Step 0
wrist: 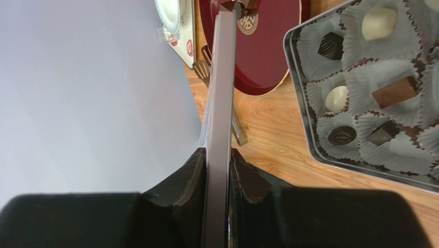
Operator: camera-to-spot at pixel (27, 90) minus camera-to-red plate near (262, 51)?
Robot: 284 millimeters.
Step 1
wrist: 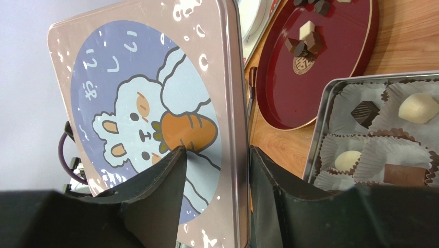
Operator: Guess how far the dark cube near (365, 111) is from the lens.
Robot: 277 millimeters.
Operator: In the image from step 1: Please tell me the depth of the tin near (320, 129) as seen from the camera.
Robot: 304 millimeters.
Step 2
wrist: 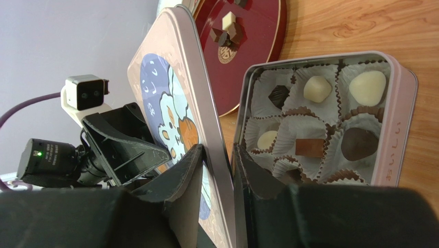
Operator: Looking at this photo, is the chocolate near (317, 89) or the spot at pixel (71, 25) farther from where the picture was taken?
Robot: The spot at pixel (71, 25).
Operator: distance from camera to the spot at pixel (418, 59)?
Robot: 204 millimeters.
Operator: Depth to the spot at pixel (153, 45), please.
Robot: 177 millimeters.
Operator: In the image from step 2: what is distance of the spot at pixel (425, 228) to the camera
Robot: 30 millimeters.
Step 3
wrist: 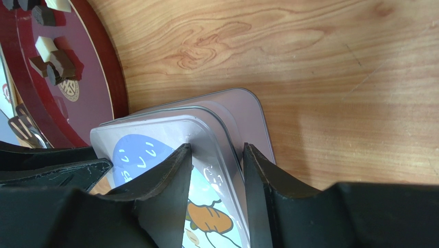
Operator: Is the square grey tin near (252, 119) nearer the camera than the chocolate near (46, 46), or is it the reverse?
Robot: The square grey tin.
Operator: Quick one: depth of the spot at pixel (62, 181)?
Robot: 214 millimeters.
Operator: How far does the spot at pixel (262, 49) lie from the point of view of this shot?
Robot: 166 millimeters.
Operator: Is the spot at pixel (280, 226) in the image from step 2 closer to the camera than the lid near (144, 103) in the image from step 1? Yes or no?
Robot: Yes.
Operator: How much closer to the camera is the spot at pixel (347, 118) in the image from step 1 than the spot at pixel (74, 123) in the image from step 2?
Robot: 485 millimeters.
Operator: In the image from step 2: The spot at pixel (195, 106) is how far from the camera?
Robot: 136 millimeters.
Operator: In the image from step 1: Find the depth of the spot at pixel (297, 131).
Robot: 420 millimeters.
